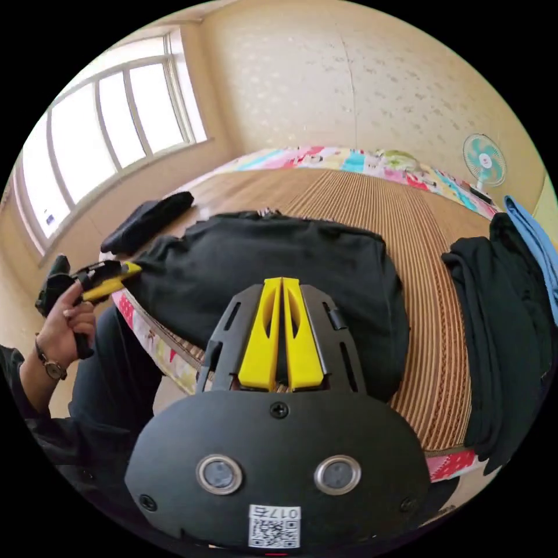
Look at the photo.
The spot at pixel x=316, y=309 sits 9.1 centimeters from the camera.
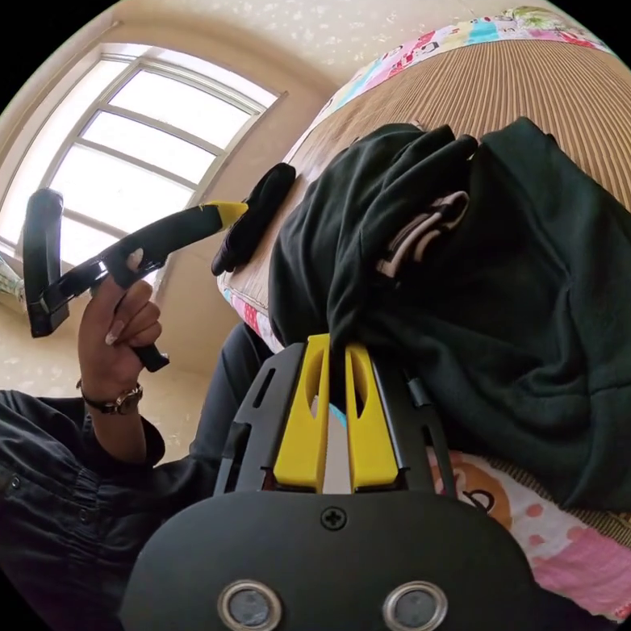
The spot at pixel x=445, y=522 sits 3.3 centimeters from the camera.
